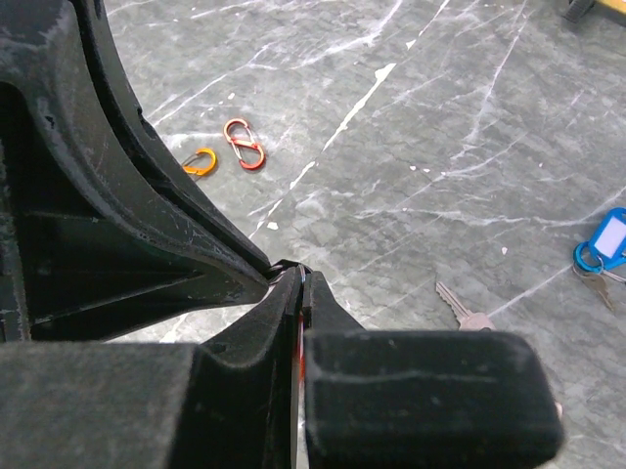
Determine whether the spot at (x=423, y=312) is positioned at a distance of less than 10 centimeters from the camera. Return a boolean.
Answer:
False
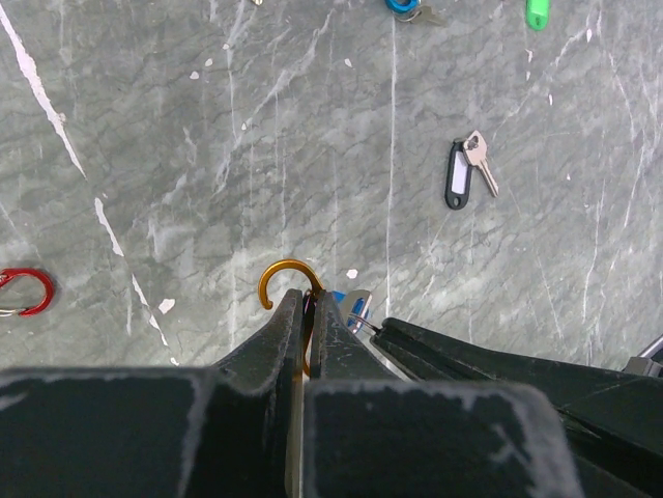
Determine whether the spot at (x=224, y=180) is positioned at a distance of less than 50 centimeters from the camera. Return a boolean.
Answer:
True
